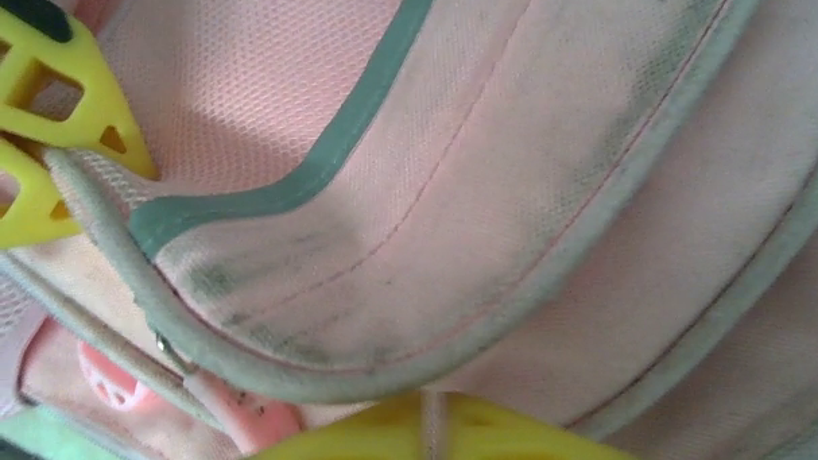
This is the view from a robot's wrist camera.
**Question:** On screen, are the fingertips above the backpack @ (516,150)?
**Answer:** No

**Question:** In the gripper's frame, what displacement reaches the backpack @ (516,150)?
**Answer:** 1.4 centimeters right, 4.4 centimeters up, 1.5 centimeters forward

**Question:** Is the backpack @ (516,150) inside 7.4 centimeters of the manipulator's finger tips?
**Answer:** Yes

